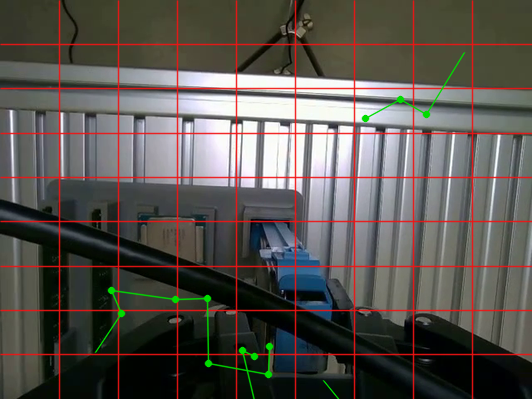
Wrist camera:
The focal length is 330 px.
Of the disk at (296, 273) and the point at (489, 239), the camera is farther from the point at (489, 239).
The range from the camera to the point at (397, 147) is 275mm.
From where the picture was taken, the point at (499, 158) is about 280mm away.
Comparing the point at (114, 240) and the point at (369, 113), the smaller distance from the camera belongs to the point at (114, 240).
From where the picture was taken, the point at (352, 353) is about 76mm away.
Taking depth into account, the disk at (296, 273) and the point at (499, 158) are 261mm apart.
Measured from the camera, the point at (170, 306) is 268mm away.
